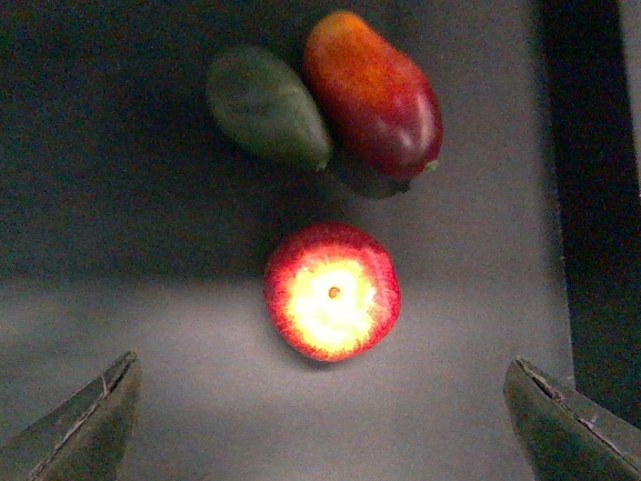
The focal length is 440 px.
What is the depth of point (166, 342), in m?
0.29
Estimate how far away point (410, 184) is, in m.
0.31
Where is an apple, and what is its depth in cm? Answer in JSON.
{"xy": [331, 283], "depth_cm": 23.3}
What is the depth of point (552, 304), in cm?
30.3
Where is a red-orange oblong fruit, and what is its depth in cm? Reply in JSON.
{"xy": [378, 99], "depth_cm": 26.8}
